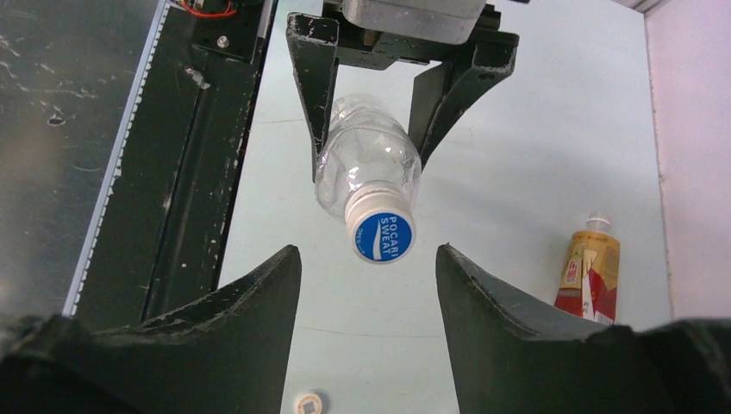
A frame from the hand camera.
Operator: Quick one: the bottle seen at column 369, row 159 relative to the gripper fingertips, in cm, axes x right, y down, z forward?
Robot: 0.1, -4.2, 4.1
Operator: Please provide the camera-relative position of the round blue label as an (x, y, z) triple in cm, using the convention x right, y down, z forward.
Robot: 0.7, 1.0, 15.8
